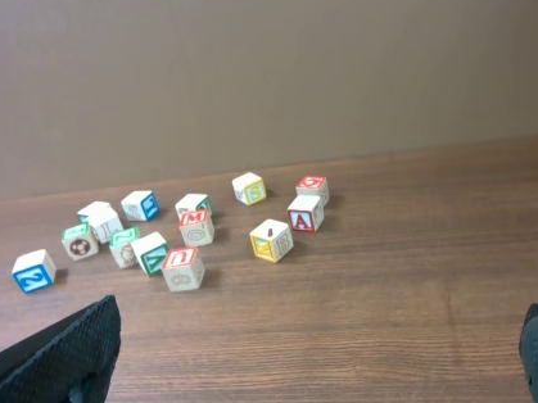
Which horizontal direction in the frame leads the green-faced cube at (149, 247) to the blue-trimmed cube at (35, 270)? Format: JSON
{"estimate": "left"}
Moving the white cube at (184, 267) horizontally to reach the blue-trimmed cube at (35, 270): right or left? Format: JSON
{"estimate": "left"}
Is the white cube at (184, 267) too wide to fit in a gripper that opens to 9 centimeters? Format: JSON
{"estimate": false}
